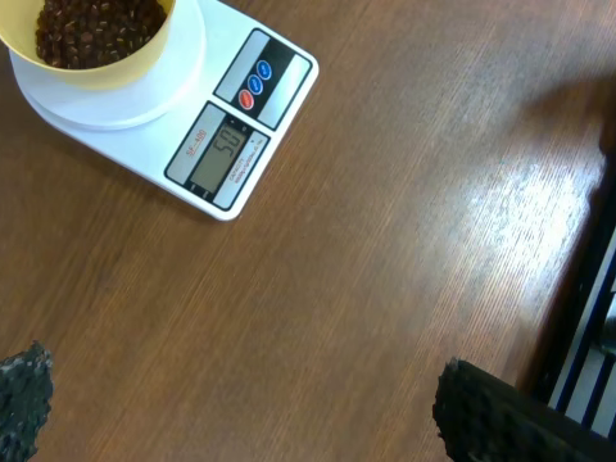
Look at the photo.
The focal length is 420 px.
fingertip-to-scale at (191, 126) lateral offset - left by 1.7 inches
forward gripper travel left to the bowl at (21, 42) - 8.7 inches
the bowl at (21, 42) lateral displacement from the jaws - left by 5.8 inches
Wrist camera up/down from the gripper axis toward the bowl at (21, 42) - up
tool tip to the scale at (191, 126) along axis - 9.6 inches
